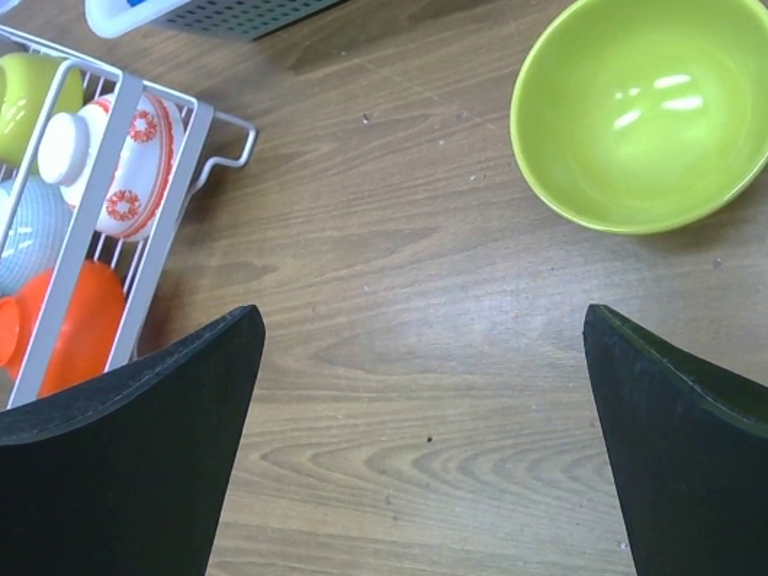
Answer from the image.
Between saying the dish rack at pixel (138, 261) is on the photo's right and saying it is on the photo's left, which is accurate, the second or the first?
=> the second
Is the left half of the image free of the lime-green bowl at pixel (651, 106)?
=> yes
